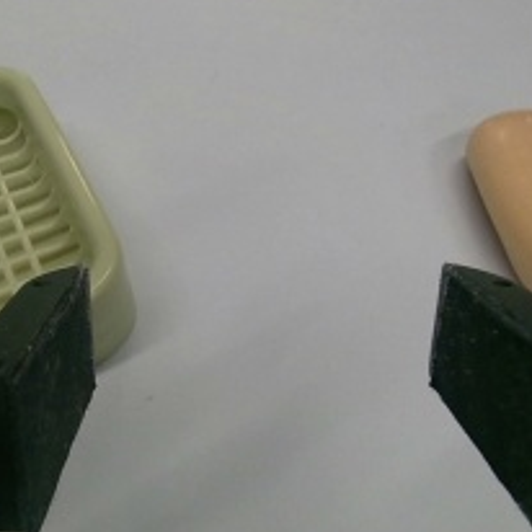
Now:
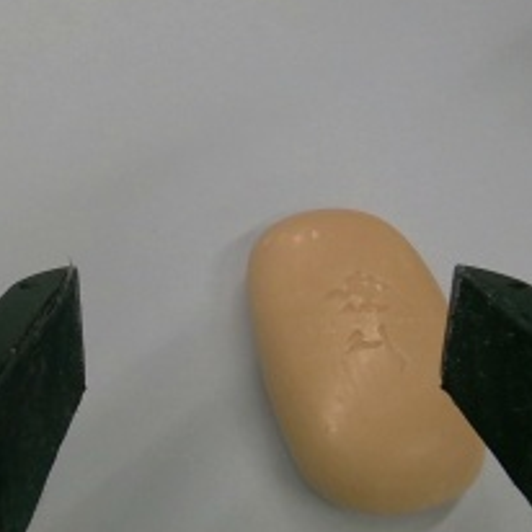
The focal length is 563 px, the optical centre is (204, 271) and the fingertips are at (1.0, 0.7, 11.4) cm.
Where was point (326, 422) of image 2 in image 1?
out of view
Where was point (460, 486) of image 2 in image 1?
out of view
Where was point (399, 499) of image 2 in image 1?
out of view
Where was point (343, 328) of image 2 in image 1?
out of view
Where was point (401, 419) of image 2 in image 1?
out of view
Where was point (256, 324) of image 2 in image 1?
[479, 180]
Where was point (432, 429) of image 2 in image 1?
out of view
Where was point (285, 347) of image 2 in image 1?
[508, 190]
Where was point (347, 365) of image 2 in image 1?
out of view
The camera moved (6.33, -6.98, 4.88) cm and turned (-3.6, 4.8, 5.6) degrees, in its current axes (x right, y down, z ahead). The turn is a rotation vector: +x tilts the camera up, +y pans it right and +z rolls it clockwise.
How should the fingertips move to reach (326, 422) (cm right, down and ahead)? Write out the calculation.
Same point in image 1: out of view, so can't triangulate
Estimated depth ≈ 13.9 cm
Right of the camera = (x - centre x) × depth / focal length = (326 - 204) × 13.9 / 563 = 3.0 cm
Down from the camera = (y - centre y) × depth / focal length = (422 - 271) × 13.9 / 563 = 3.7 cm
From the fingertips = (right, down, depth) - fingertips = (3.0, 3.7, 13.9) - (1.0, 0.7, 11.4) = (2.0, 3.0, 2.5) cm
Is that point where the fingertips would close? no
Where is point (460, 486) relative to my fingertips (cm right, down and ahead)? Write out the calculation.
Same point in image 1: out of view, so can't triangulate
Estimated depth ≈ 13.8 cm
Right of the camera = (x - centre x) × depth / focal length = (460 - 204) × 13.8 / 563 = 6.3 cm
Down from the camera = (y - centre y) × depth / focal length = (486 - 271) × 13.8 / 563 = 5.3 cm
From the fingertips = (right, down, depth) - fingertips = (6.3, 5.3, 13.8) - (1.0, 0.7, 11.4) = (5.3, 4.6, 2.4) cm
Is that point where the fingertips would close? no
